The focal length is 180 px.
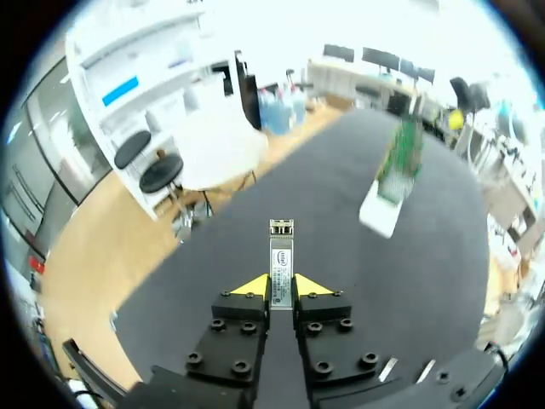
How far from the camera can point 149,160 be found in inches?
39.64

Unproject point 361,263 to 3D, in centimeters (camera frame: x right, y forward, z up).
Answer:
(13.8, 27.5, -9.5)

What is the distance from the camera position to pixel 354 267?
10.74 inches

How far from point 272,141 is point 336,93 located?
208.6 cm

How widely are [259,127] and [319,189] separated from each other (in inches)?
73.13

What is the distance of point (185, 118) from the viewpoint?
106.5cm

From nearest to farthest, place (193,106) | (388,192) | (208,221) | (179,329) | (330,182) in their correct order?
(179,329) → (388,192) → (208,221) → (330,182) → (193,106)

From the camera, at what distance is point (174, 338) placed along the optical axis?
0.19 m

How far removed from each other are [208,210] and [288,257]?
1.26 m

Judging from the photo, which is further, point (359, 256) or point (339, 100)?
point (339, 100)

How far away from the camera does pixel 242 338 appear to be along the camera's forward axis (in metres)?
0.06

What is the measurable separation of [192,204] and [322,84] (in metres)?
3.13

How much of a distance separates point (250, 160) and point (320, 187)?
76.0 cm

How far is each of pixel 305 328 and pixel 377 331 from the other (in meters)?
0.24

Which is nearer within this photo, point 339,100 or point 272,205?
point 272,205

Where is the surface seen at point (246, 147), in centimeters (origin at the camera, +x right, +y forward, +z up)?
(-22.2, 110.3, 39.2)

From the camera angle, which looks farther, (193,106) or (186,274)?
(193,106)

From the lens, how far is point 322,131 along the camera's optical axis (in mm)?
530

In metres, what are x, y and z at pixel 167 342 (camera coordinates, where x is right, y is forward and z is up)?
(-0.185, 0.185, -0.220)

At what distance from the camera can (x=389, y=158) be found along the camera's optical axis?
25.3 centimetres

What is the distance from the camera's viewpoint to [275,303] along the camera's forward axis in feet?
0.35

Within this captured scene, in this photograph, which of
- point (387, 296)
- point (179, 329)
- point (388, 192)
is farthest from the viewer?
point (388, 192)

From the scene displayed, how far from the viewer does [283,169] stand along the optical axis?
42.1 cm
